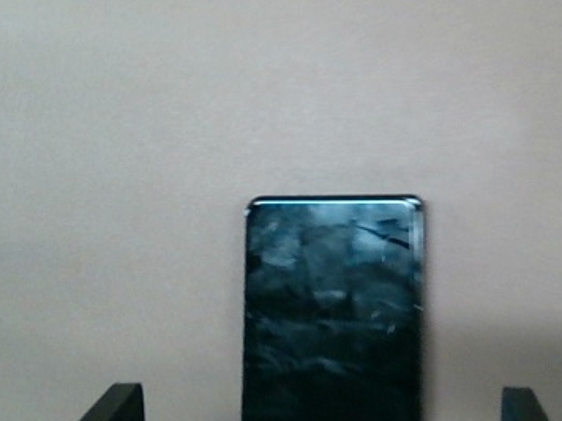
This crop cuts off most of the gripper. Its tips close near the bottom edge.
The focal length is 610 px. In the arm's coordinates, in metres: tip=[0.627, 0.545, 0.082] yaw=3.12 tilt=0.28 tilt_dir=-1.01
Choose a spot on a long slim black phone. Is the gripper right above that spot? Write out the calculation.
Long slim black phone: at (332, 369)
Spot straight below the gripper: (368, 357)
Error right in the image: about -0.014 m
Error up in the image: about -0.004 m
Image right, in the arm's axes = (cos(yaw), sin(yaw)) = (cos(3.12), sin(3.12)) = (-1.000, 0.022)
Image up, in the arm's axes = (-sin(yaw), cos(yaw)) = (-0.022, -1.000)
Move = error right * image right + error up * image up = -0.014 * (-1.000, 0.022) + (-0.004) * (-0.022, -1.000) = (0.014, 0.004) m
Goal = tip + move = (0.627, 0.545) + (0.014, 0.004) = (0.641, 0.549) m
Length of the move = sqrt(0.014^2 + 0.004^2) = 0.015 m
Lined up (within 0.02 m)? 0.015 < 0.02, so yes
